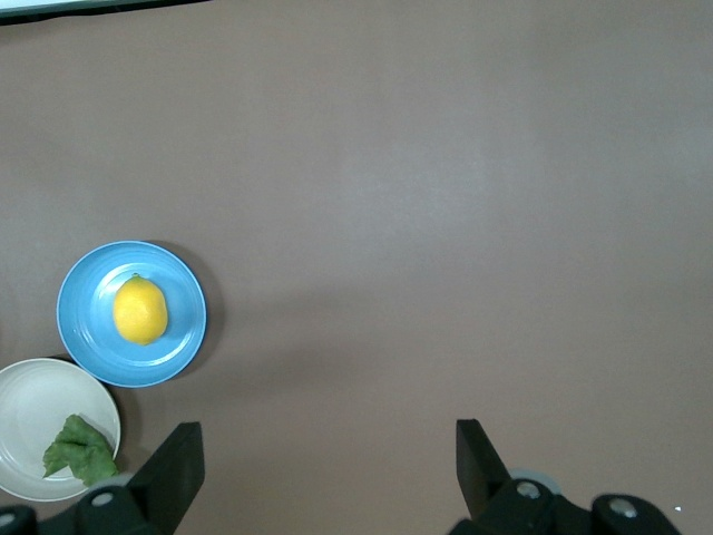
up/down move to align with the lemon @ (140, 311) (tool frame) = 3.5 centimeters down
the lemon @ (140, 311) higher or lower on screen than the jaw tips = higher
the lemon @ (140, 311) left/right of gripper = left
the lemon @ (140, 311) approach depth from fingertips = 36.8 centimeters
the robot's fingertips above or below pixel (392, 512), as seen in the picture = above
